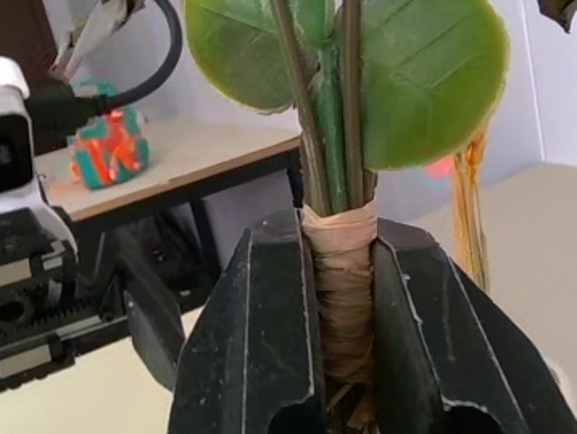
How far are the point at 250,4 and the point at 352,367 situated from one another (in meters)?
0.051

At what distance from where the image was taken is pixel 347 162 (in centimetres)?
8.4

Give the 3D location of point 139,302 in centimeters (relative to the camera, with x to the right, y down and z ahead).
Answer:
(-5.1, 2.9, 22.0)

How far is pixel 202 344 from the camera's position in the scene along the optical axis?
0.224 feet

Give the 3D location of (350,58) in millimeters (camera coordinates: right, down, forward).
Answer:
(8, -20, 81)

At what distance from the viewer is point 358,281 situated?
0.276 feet

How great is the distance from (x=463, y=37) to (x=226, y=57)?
3.3 cm

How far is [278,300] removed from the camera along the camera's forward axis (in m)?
0.070

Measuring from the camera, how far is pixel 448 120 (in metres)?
0.080

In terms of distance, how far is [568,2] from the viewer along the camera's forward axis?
0.107 metres

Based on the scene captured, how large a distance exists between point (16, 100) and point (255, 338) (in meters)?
0.183

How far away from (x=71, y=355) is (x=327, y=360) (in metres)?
0.184

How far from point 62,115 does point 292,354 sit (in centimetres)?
20.5

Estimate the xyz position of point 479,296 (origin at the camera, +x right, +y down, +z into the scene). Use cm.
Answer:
(2.2, 0.9, 7.5)

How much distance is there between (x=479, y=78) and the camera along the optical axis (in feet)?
0.260

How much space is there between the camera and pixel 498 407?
0.204 feet

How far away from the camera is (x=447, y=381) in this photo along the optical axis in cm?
6.3
